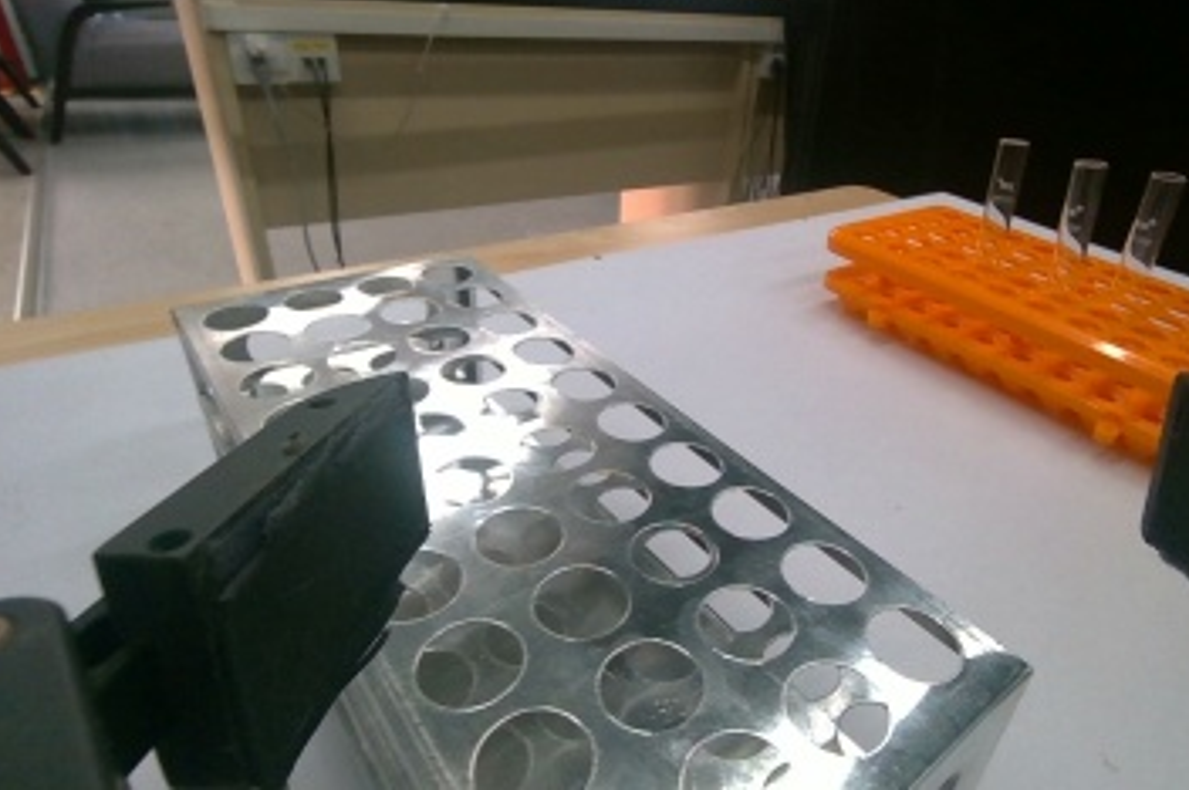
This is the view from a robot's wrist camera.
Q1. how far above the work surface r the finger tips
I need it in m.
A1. 0.13 meters

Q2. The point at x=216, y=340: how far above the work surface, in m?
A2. 0.07 meters

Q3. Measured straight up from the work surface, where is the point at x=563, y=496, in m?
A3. 0.07 meters

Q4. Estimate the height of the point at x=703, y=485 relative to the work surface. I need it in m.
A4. 0.07 meters

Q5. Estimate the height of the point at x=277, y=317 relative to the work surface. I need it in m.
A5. 0.07 meters

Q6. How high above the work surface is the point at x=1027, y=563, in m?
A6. 0.00 meters

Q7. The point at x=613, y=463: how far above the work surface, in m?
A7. 0.07 meters

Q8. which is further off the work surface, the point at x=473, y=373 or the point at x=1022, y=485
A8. the point at x=473, y=373

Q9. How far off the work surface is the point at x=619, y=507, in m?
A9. 0.07 meters

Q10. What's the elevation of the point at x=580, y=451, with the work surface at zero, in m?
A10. 0.07 meters

